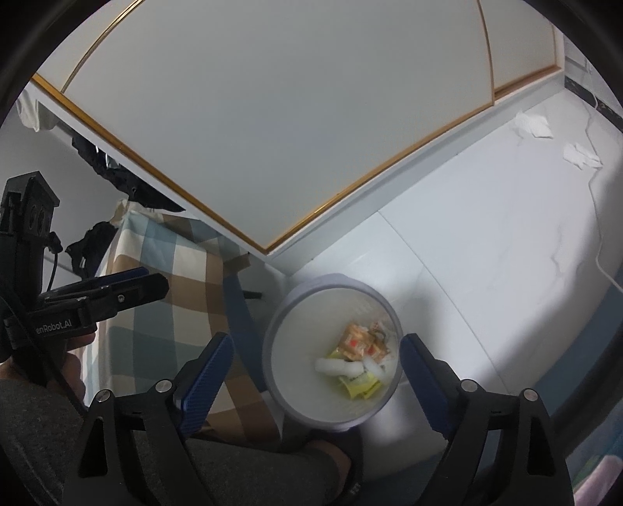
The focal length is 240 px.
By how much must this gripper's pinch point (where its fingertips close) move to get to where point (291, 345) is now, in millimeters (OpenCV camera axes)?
(-44, 87, 246)

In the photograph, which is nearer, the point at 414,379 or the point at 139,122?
the point at 414,379

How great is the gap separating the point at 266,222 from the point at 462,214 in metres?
0.446

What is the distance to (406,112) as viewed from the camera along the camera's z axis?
0.381 metres

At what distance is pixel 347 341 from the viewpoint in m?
0.459

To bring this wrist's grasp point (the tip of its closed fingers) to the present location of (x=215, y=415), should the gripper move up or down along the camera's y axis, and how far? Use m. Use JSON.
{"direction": "down", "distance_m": 0.124}

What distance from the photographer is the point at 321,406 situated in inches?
13.43

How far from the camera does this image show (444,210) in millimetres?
507

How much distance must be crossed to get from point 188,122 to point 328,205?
1.073ft

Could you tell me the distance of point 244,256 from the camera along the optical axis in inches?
23.25

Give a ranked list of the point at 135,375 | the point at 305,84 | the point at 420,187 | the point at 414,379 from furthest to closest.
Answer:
1. the point at 420,187
2. the point at 305,84
3. the point at 135,375
4. the point at 414,379

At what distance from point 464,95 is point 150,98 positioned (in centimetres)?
61.7

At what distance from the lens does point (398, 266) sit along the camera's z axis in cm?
52.0

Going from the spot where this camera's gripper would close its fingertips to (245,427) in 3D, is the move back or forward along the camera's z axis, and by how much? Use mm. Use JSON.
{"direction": "forward", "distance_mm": 75}

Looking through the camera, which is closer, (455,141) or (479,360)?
(479,360)

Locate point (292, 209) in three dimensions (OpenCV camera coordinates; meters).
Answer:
(-0.053, -0.122, 0.483)

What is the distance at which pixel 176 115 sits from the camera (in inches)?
9.60

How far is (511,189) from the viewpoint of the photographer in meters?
0.426

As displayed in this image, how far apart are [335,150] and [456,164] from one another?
0.367 meters

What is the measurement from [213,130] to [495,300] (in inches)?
23.10

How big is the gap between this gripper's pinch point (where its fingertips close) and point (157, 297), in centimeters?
10.9

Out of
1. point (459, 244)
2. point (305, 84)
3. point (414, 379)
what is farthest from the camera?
point (459, 244)

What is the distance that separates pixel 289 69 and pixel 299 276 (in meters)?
0.490

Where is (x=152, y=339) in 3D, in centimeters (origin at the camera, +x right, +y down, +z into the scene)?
(-21.2, 8.9, 24.3)

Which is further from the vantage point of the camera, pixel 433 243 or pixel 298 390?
pixel 433 243

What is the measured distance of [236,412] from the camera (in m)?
0.220

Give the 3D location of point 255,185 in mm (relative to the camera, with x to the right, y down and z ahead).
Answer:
(-112, -149, 402)
